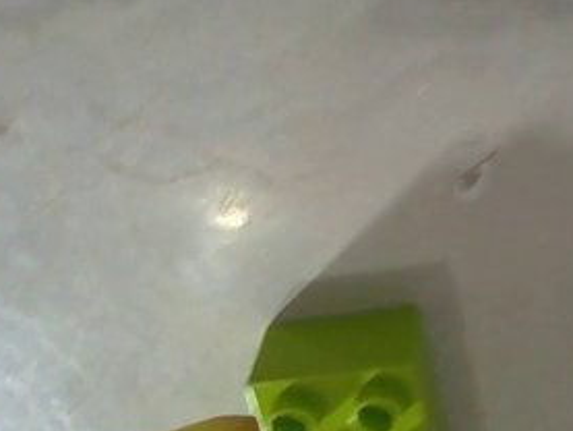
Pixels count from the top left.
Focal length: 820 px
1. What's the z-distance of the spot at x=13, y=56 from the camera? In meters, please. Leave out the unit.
0.154
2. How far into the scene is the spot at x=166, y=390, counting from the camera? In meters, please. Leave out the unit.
0.184
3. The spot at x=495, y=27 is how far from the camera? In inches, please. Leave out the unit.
5.3
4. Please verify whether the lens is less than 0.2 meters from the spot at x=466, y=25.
yep
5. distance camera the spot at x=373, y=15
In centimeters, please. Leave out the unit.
13.7
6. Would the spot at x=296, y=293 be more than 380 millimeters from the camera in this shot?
nope
